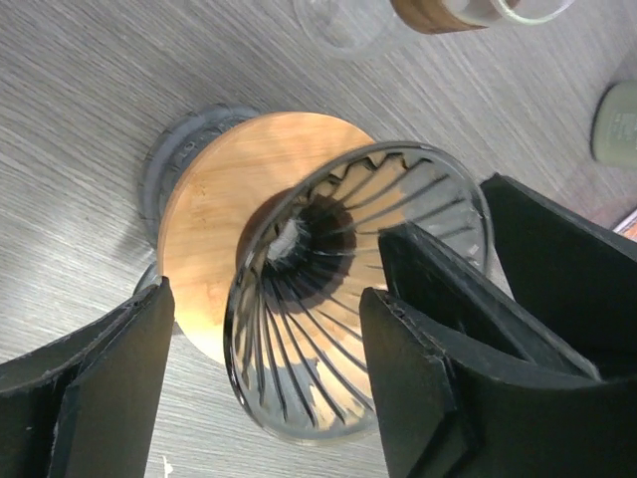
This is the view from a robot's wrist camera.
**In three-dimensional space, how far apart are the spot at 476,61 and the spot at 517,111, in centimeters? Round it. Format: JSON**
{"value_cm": 7}

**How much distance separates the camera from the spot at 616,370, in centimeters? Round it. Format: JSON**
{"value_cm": 17}

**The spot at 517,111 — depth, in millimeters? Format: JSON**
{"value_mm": 403}

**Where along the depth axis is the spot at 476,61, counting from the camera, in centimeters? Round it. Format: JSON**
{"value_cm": 36}

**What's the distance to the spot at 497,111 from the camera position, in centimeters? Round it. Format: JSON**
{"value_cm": 39}

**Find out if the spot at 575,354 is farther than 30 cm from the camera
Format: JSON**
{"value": false}

